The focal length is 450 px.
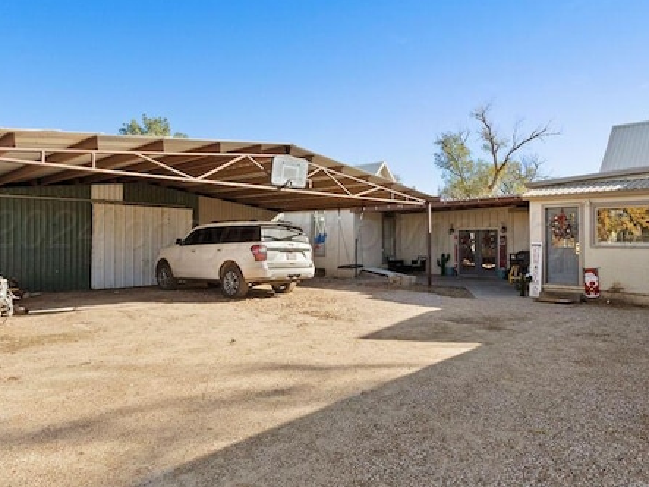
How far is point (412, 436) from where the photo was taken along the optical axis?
3.33m

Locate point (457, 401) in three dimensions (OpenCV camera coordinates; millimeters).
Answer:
(1192, 1407, 4056)

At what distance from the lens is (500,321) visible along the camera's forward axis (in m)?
8.17

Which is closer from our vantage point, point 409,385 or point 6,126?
point 409,385

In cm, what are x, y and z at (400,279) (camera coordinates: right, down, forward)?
(252, 119, 1492)

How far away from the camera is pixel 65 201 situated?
1241 centimetres

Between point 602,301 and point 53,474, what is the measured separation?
11261 mm

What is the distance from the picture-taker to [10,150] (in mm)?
6738

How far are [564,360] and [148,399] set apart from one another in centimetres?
473

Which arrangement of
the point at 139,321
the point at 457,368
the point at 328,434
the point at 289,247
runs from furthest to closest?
the point at 289,247 > the point at 139,321 > the point at 457,368 > the point at 328,434

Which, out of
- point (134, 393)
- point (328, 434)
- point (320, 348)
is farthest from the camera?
point (320, 348)

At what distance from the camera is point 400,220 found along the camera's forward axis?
19.9 m

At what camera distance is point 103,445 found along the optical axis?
3.21m

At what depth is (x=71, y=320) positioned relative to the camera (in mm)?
8078

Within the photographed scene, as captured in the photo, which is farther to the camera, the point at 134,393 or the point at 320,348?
the point at 320,348

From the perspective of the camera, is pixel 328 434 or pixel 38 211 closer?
pixel 328 434

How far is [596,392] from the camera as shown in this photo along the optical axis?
4300mm

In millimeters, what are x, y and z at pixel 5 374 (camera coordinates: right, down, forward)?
(-3422, 1404, 4865)

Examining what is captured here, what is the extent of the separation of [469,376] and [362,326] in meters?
3.07

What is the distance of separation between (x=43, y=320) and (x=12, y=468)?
5996mm

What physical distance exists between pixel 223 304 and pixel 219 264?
1.46 metres

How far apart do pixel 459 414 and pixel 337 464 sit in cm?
133

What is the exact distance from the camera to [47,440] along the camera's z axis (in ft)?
10.7
